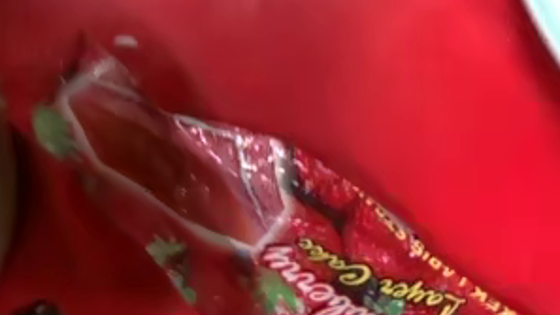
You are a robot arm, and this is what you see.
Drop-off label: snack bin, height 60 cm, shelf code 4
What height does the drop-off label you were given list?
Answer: 60 cm
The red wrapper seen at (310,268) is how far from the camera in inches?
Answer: 5.7 in
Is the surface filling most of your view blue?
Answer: No, it is red.
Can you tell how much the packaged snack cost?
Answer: I can't tell its price from this photo.
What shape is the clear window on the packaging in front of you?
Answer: It is a long, angular shape with several straight sides and a pale outline.
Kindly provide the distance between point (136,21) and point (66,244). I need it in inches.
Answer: 2.4 in
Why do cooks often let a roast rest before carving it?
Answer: Resting lets the juices settle back through the meat so fewer run out when it's cut.
